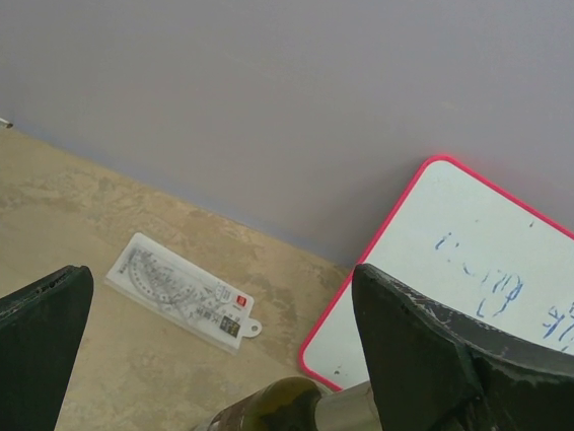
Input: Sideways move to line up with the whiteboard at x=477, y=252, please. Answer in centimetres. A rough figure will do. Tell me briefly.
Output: Should be 27 cm right.
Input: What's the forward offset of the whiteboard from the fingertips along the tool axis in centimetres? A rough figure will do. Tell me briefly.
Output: Roughly 21 cm.
